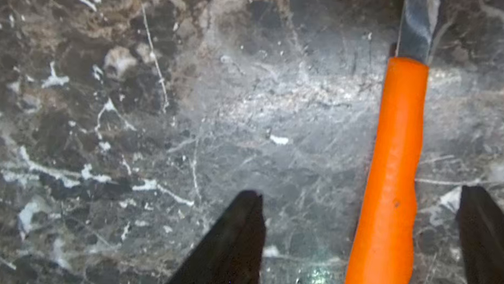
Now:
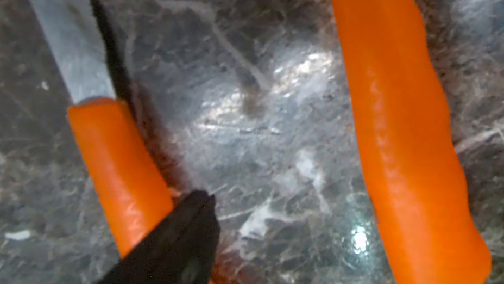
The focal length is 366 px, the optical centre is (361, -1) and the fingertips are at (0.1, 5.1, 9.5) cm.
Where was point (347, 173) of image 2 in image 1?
out of view
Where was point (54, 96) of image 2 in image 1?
[368, 45]
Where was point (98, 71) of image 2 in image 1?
[425, 40]
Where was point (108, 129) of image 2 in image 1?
[412, 84]
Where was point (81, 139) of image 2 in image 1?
[391, 85]
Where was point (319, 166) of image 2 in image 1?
out of view
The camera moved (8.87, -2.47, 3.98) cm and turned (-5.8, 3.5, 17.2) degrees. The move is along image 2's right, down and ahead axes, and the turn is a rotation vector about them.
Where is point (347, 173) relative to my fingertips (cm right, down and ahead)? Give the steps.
Same point in image 1: out of view, so can't triangulate
Estimated depth: about 12.3 cm
Right of the camera: about -0.5 cm
Down from the camera: about 5.5 cm
Offset = (right, down, depth) - fingertips = (-0.5, 5.5, 12.3) - (0.1, 5.1, 9.5) = (-0.6, 0.4, 2.8) cm
Between the fingers? no
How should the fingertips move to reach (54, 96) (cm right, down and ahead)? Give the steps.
Same point in image 1: (368, 45)
Lens distortion: small
Corrected for the turn = (368, 45) rotated by (5.8, -3.5, -17.2) degrees = (354, 7)
Shift in x = 354 - 54 = 300 px
Pixels from centre = 354 - 361 = -7 px
Depth = (focal length * move right - pixels from centre * move ahead) / shift = (366 * 8.87 - (-7) * 3.98) / 300 = (3246.42 - (-27.86)) / 300 = 3274.28 / 300 = 10.9 cm
Right of the camera: about -9.2 cm
Down from the camera: about 2.7 cm
Offset = (right, down, depth) - fingertips = (-9.2, 2.7, 10.9) - (0.1, 5.1, 9.5) = (-9.3, -2.4, 1.4) cm
Between the fingers? no
